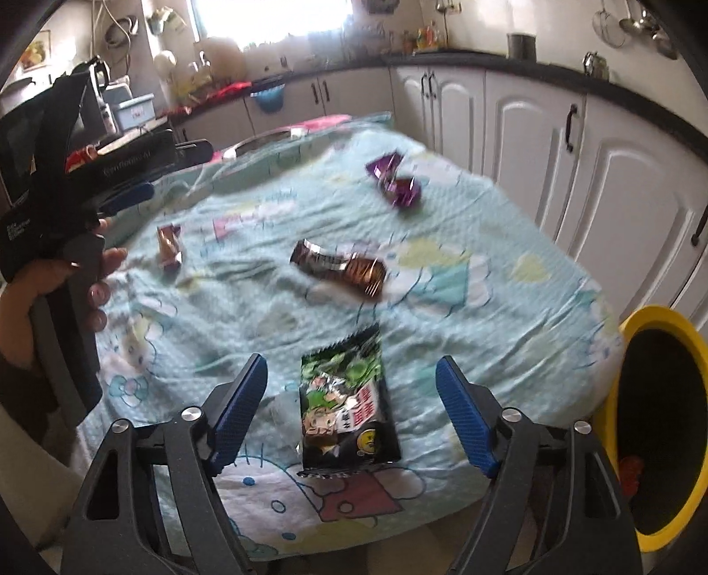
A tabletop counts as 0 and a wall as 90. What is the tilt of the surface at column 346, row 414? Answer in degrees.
12
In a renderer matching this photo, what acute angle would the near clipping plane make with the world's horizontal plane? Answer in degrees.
43
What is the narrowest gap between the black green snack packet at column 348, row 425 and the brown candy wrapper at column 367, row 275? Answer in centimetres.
3.5
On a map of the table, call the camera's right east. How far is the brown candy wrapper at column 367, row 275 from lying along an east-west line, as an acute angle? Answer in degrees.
27
